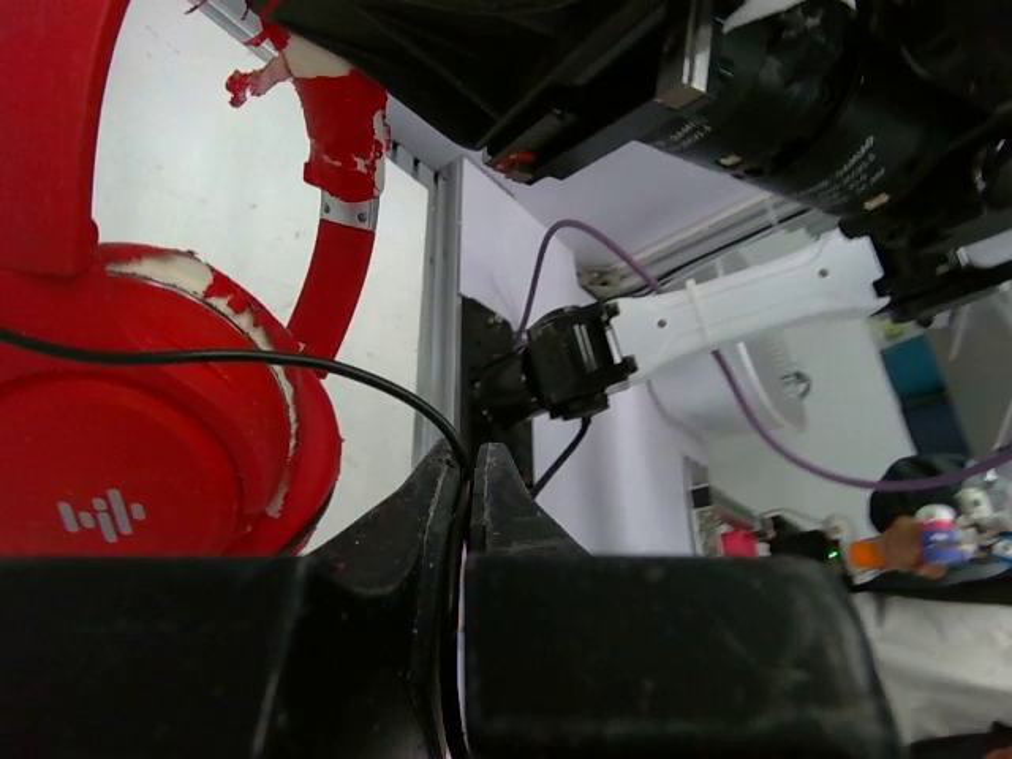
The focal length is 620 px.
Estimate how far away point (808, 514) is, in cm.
125.9
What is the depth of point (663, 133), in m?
0.178
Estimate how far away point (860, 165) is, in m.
0.194
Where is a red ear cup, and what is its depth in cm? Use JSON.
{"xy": [195, 459], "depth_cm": 14.2}
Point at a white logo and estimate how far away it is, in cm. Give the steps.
Pixel: (111, 517)
Opposite edges: (64, 528), (143, 508)
Apparent size = sqrt((143 - 64)^2 + (528 - 508)^2) = 81 px
Real size ≈ 1.8 cm
Depth = focal length * real size / apparent size = 620 * 1.8 / 81 = 13.8 cm
